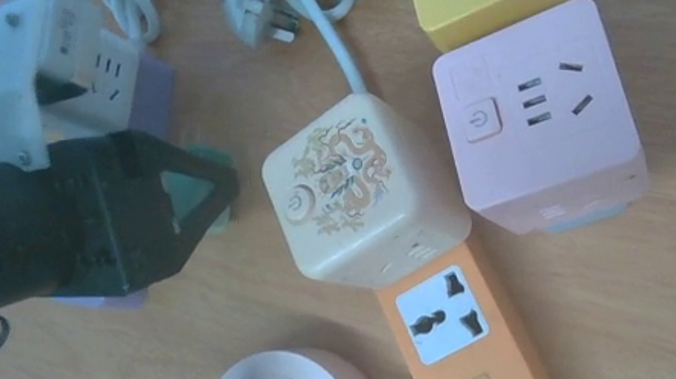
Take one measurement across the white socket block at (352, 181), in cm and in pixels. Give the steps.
Actual size ≈ 7.4 cm
Opposite edges: (316, 121), (409, 275)
Apparent size = √((409 - 316)² + (275 - 121)²) = 180 px
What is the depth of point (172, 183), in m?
0.328
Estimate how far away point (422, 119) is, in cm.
30.9
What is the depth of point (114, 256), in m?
0.245
